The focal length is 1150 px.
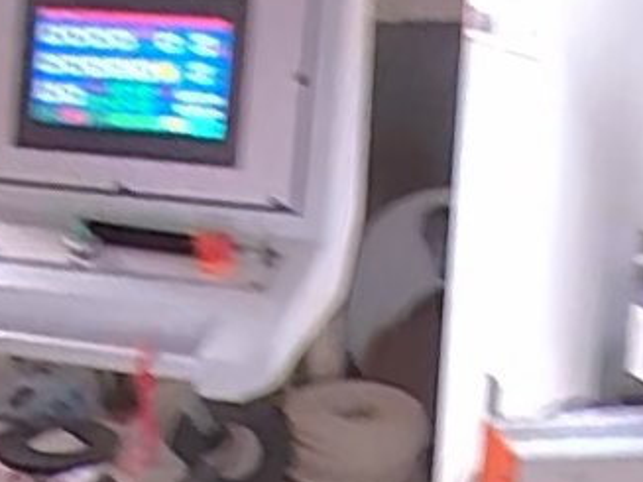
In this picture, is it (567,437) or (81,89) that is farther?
(81,89)

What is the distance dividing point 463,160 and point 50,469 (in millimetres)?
1402

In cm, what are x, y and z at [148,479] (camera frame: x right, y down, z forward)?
(-41.5, 56.9, 278.0)

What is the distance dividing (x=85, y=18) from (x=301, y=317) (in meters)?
0.41

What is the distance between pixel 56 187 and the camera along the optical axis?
4.169ft

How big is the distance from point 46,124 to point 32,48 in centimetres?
8.6

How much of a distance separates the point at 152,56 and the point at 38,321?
11.95 inches

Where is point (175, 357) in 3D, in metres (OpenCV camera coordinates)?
(-0.131, 0.104, 1.043)

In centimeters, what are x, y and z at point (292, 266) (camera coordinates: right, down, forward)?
(-2.9, 2.5, 114.6)

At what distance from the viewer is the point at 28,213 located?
1.26 meters

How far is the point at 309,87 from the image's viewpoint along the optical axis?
1211 millimetres

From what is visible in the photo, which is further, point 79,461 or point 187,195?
point 79,461

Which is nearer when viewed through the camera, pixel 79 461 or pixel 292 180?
pixel 292 180

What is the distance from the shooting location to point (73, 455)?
2780mm

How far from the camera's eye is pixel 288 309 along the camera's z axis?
1101 mm

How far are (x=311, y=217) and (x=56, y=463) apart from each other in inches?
64.73

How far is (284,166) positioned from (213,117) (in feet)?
0.30

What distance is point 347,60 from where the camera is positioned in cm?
121.7

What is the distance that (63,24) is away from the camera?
4.078ft

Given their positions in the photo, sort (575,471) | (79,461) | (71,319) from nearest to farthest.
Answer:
(575,471)
(71,319)
(79,461)

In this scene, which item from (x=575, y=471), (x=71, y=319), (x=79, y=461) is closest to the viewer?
(x=575, y=471)

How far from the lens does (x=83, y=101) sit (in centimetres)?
125.2

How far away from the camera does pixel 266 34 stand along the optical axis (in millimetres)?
1185
